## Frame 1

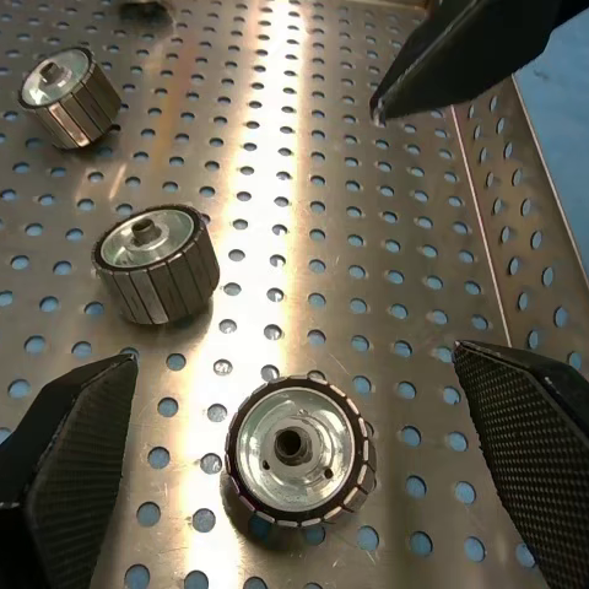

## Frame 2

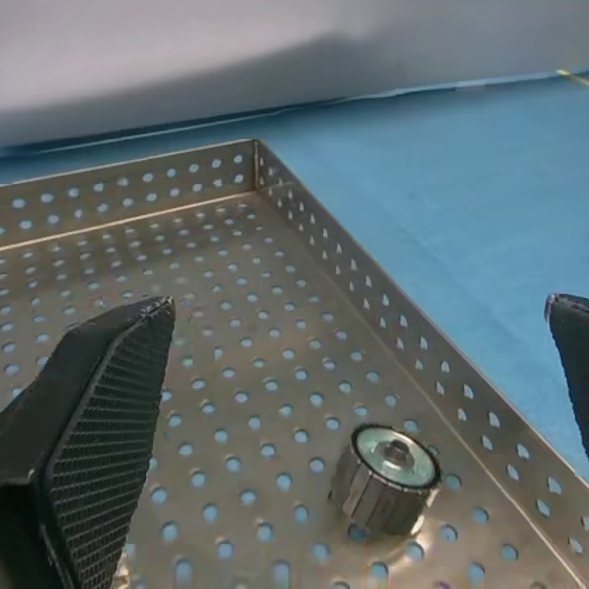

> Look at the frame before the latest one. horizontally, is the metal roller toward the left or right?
Left
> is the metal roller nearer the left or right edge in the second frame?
Right
